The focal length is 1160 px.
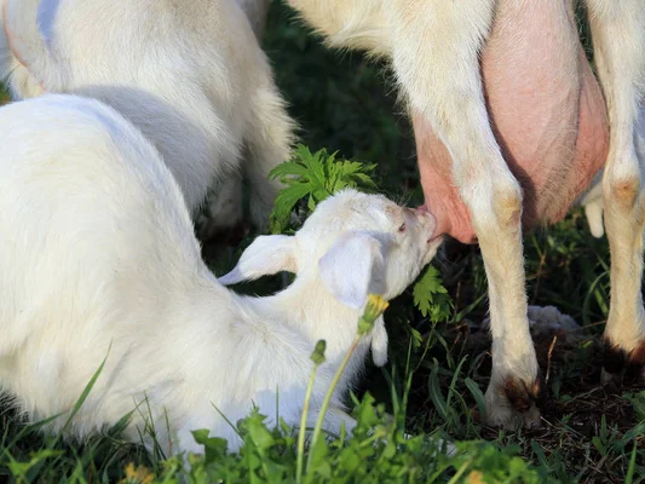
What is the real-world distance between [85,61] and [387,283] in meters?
1.34

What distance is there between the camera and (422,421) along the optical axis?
12.5 feet

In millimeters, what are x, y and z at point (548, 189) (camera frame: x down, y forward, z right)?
(-185, 4067, 793)

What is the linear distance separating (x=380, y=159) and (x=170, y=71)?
1.84 meters

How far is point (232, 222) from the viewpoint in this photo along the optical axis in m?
5.18

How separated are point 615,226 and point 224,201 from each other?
176 centimetres

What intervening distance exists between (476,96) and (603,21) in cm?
60

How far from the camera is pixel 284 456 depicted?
277cm

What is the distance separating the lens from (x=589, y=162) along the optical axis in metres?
4.10

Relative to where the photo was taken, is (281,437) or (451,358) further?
(451,358)

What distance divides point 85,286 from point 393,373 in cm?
108

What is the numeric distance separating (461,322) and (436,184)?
2.26ft

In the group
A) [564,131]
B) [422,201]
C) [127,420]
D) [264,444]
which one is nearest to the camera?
[264,444]

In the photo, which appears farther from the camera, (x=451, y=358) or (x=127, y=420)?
(x=451, y=358)

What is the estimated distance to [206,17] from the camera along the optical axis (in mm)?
4286

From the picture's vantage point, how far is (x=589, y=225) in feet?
15.6

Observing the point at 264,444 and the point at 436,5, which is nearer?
the point at 264,444

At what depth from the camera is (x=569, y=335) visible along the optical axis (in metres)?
4.50

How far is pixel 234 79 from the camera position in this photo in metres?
4.37

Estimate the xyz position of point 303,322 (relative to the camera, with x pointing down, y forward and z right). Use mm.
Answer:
(249, 3598, -60)

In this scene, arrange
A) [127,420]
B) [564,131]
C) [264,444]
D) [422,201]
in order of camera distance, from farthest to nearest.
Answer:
[422,201], [564,131], [127,420], [264,444]

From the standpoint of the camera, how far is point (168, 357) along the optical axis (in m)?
3.35

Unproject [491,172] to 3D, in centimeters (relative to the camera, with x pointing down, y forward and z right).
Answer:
(-23, 377, 55)
